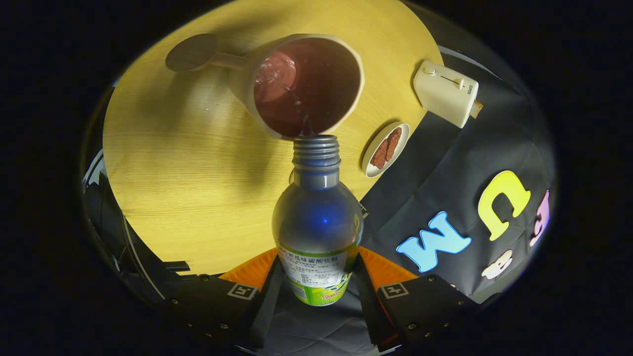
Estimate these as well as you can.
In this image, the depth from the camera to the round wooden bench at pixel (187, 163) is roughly 17.8cm.
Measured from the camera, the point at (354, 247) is 10.0cm away.
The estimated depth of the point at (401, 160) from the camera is 66.1cm.
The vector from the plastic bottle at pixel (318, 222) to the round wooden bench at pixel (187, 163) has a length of 22.3cm.
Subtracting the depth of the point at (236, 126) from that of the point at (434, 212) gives 39.4cm.
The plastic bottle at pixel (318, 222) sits 8.6cm from the camera.
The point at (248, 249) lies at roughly 44.6cm from the camera.
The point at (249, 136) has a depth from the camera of 21.5cm.
